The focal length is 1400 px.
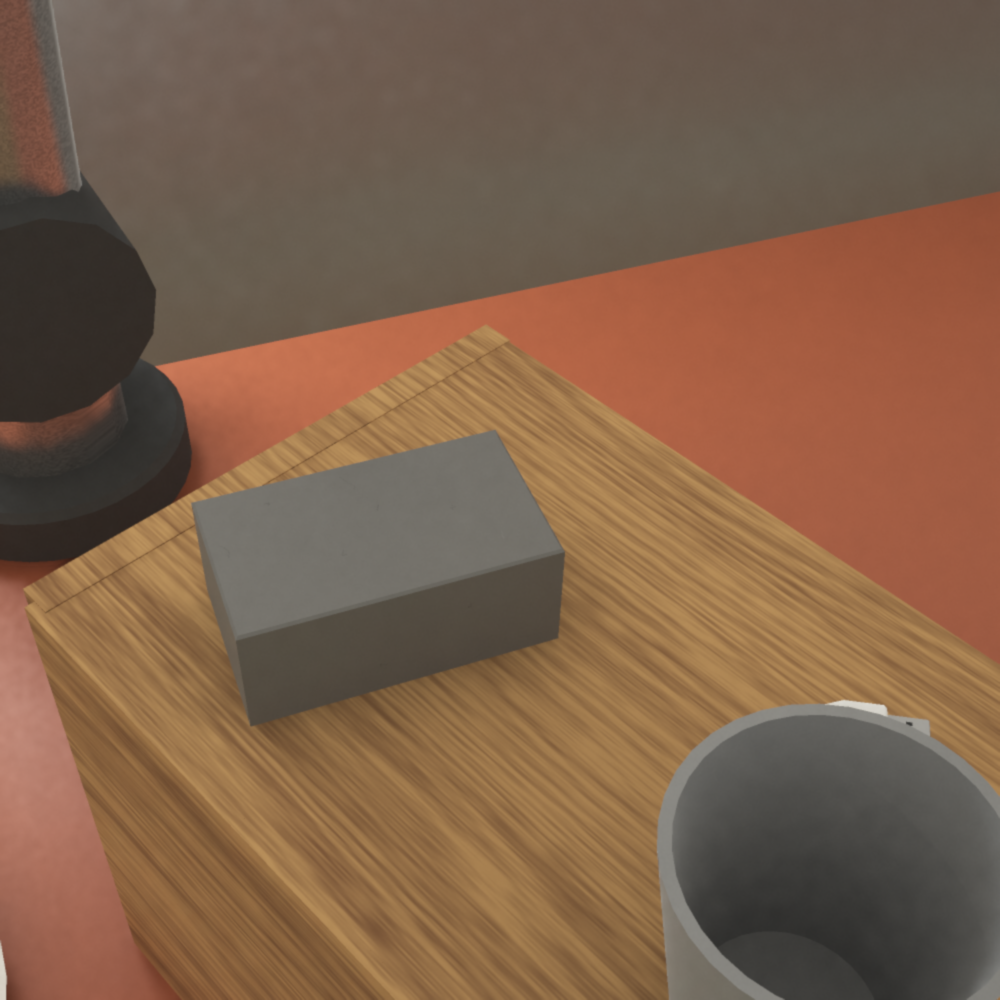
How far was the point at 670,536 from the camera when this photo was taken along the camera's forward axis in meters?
0.453

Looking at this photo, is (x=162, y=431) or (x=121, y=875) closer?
(x=121, y=875)

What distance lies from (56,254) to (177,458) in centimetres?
15.4

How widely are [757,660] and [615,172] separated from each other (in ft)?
2.207

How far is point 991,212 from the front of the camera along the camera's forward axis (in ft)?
3.194

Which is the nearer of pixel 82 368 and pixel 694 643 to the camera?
pixel 694 643

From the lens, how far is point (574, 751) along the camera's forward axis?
0.393 meters

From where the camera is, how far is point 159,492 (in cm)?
73.2

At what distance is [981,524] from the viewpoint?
0.755m

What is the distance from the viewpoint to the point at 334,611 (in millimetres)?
376

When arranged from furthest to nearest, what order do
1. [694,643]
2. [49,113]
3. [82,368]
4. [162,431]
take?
[162,431]
[82,368]
[49,113]
[694,643]

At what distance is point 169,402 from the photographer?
75.8 cm

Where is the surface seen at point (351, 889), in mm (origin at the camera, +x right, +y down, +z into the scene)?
(-38, 100, 361)

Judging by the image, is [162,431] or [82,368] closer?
[82,368]

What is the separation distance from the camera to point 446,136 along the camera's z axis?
954 mm

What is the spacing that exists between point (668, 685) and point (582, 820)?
53mm

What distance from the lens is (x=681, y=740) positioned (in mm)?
396

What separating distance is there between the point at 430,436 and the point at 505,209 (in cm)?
56.1

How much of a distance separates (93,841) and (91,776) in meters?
0.146

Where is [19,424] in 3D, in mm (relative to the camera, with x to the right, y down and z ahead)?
(-236, -37, 690)

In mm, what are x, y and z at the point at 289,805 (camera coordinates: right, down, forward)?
(-57, 82, 378)

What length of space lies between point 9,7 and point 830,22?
0.637 metres

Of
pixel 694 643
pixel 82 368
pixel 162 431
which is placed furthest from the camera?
pixel 162 431
